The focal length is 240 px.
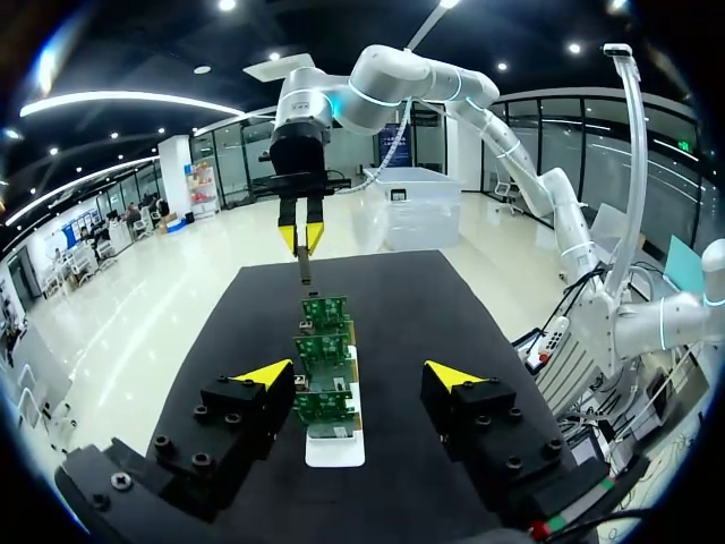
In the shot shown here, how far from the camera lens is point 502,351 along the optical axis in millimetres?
394

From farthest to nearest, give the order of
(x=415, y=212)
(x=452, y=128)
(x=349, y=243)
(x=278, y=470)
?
(x=452, y=128), (x=349, y=243), (x=415, y=212), (x=278, y=470)

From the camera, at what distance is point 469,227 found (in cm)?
339.4

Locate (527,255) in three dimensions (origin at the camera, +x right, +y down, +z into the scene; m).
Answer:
(2.052, -0.256, 2.504)

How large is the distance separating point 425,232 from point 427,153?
11.555 feet

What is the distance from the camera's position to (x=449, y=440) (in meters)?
0.069

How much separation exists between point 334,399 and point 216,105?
525.0 centimetres

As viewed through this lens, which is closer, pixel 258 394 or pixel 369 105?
pixel 258 394

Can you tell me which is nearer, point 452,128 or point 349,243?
point 349,243

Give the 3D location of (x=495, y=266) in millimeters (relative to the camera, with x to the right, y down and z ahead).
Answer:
(1408, -96, 2298)

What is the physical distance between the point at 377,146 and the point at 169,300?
4838mm

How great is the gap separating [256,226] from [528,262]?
165.31 inches

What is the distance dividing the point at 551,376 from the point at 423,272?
1.858 ft

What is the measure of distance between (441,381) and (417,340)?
14.84 inches

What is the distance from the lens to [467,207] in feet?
14.215

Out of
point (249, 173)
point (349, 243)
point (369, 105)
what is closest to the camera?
point (369, 105)

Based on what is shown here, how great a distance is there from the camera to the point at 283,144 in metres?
0.243

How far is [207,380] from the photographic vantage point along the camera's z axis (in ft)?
1.163

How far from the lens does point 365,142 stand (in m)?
4.732

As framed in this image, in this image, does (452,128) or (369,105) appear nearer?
(369,105)

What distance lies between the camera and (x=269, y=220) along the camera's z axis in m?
4.037

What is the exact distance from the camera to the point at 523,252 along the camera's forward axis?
2.593 meters

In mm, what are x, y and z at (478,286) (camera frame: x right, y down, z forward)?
(1039, 95, 2007)
